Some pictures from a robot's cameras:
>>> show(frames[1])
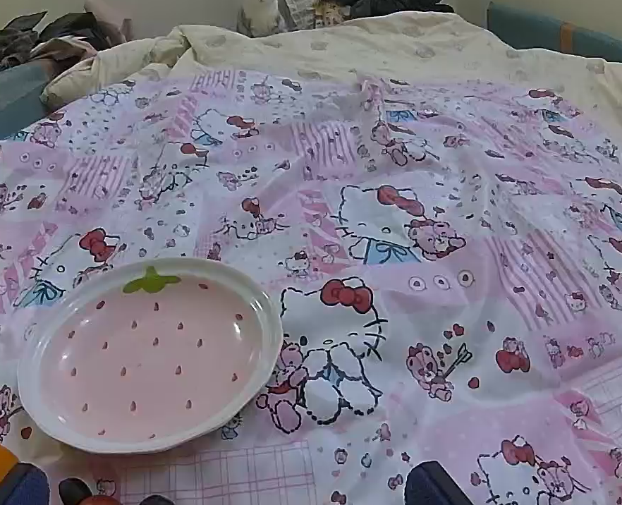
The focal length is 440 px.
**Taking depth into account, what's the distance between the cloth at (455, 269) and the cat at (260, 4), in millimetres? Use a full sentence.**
A string stretched from the cloth at (455, 269) to the cat at (260, 4) would measure 1251 millimetres.

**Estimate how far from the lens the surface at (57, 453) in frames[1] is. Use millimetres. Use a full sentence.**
Along the camera's viewing axis, the surface at (57, 453) in frames[1] is 230 millimetres out.

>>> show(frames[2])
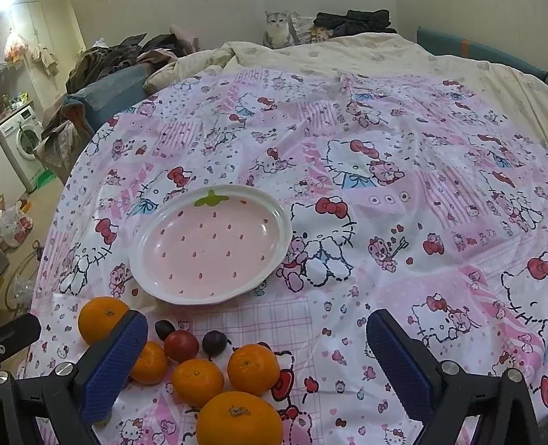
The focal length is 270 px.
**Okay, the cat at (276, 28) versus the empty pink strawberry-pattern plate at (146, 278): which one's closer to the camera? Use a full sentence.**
Between the cat at (276, 28) and the empty pink strawberry-pattern plate at (146, 278), the one that comes first in depth is the empty pink strawberry-pattern plate.

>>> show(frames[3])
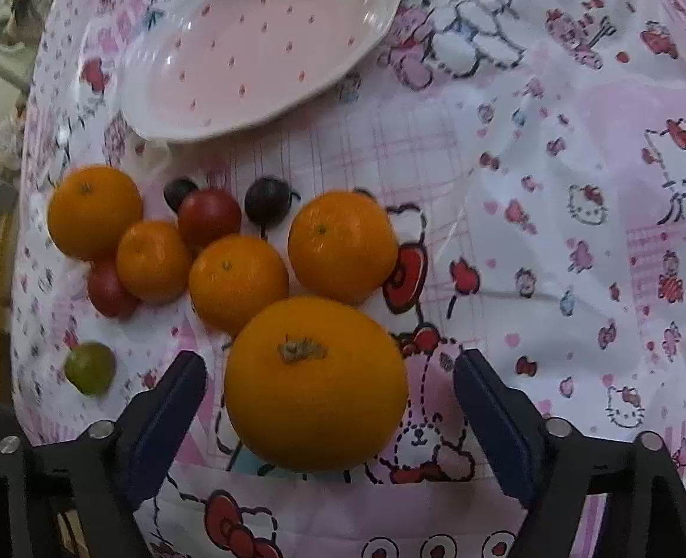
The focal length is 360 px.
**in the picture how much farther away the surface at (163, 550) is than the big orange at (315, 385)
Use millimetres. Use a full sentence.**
The distance from the camera to the surface at (163, 550) minus the distance to the big orange at (315, 385) comes out to 39 millimetres.

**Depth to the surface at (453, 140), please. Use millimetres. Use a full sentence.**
The camera is separated from the surface at (453, 140) by 149 millimetres.

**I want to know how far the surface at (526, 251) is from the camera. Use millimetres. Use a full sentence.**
The distance from the camera to the surface at (526, 251) comes out to 126 millimetres.

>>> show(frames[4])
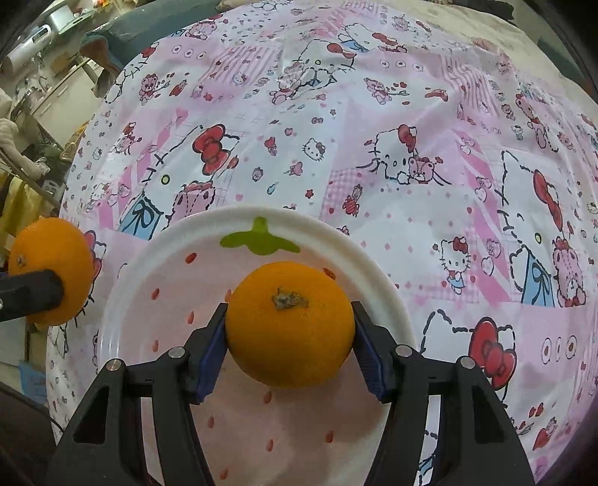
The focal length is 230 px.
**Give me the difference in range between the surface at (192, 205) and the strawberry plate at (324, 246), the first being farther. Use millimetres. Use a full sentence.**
With the strawberry plate at (324, 246) set to zero depth, the surface at (192, 205) sits at 34 millimetres.

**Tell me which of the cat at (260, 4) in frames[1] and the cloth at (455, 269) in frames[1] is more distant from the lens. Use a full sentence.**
Of the two, the cat at (260, 4) in frames[1] and the cloth at (455, 269) in frames[1], the farther is the cat.

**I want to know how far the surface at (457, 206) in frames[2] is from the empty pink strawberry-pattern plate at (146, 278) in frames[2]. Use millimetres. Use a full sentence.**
The estimated distance from the empty pink strawberry-pattern plate at (146, 278) in frames[2] to the surface at (457, 206) in frames[2] is 402 millimetres.

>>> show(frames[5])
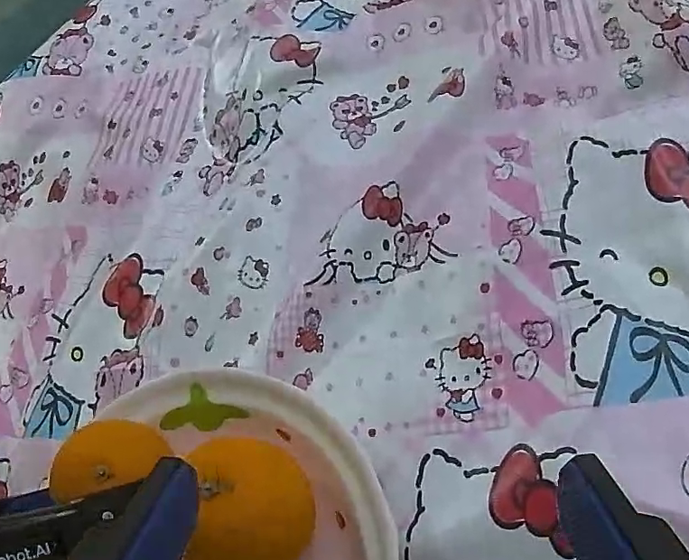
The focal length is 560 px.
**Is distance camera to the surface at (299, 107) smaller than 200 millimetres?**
no

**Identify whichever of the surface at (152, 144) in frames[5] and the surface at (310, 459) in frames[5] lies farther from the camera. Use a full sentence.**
Of the surface at (152, 144) in frames[5] and the surface at (310, 459) in frames[5], the camera is farther from the surface at (152, 144) in frames[5].

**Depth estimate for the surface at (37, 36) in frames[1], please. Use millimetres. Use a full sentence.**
The surface at (37, 36) in frames[1] lies at roughly 802 millimetres from the camera.

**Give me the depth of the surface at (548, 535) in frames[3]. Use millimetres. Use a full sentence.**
Measured from the camera, the surface at (548, 535) in frames[3] is 43 millimetres away.

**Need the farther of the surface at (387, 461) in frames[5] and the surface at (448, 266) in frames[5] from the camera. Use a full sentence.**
Comparing the surface at (448, 266) in frames[5] and the surface at (387, 461) in frames[5], the more distant object is the surface at (448, 266) in frames[5].

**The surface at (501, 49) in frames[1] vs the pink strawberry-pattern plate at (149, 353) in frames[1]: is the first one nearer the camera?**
no

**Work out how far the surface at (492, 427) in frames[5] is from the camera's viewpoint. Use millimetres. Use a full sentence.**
The picture puts the surface at (492, 427) in frames[5] at a depth of 210 millimetres.

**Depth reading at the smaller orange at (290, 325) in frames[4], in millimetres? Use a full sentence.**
The range from the camera to the smaller orange at (290, 325) in frames[4] is 85 millimetres.

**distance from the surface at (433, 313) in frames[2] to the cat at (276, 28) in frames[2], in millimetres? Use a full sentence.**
The Euclidean distance from the surface at (433, 313) in frames[2] to the cat at (276, 28) in frames[2] measures 1425 millimetres.

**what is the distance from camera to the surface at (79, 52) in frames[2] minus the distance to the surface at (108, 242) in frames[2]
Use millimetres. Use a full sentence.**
With the surface at (108, 242) in frames[2] set to zero depth, the surface at (79, 52) in frames[2] sits at 1889 millimetres.

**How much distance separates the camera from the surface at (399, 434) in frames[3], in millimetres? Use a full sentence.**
Relative to the camera, the surface at (399, 434) in frames[3] sits at a depth of 122 millimetres.

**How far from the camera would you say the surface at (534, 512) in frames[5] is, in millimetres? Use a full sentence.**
The surface at (534, 512) in frames[5] lies at roughly 180 millimetres from the camera.

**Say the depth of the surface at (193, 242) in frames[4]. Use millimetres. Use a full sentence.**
Judging by eye, the surface at (193, 242) in frames[4] is 145 millimetres from the camera.

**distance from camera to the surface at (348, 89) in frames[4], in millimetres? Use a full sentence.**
The picture puts the surface at (348, 89) in frames[4] at a depth of 180 millimetres.

